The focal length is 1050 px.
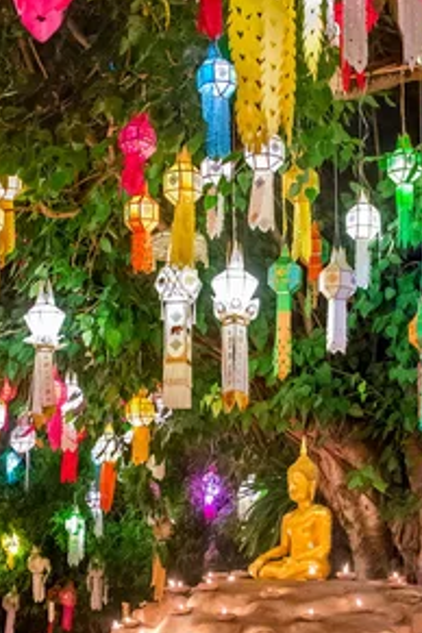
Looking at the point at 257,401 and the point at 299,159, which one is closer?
the point at 299,159

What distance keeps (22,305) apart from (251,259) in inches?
81.7

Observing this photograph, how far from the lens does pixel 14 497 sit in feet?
50.8

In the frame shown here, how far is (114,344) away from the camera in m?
8.02

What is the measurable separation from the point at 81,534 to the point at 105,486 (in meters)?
4.44

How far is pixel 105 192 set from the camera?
6646 mm

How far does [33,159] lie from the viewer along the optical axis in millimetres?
5282

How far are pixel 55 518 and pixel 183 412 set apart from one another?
620 centimetres

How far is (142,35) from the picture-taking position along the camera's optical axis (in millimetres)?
4915

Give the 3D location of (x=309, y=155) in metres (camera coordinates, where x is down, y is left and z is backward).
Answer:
(-0.90, -0.56, -5.95)

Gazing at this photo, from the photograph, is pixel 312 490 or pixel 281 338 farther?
pixel 312 490

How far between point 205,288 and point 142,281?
0.50 m

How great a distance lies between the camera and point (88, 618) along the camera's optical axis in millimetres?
14833

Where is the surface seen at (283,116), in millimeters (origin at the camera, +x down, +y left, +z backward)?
(-501, -184, -2665)

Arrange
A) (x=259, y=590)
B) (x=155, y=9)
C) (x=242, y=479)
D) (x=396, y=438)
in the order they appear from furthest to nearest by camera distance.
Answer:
(x=242, y=479)
(x=396, y=438)
(x=259, y=590)
(x=155, y=9)

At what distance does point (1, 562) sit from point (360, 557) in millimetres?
7603

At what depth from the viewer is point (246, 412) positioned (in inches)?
356

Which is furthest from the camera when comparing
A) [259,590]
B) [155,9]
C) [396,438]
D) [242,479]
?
[242,479]

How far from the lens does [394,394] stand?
8.63 meters

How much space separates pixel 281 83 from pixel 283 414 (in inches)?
253

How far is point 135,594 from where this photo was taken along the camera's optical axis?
48.8 ft

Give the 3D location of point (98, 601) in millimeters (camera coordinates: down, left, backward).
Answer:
(3731, 1468, -13534)
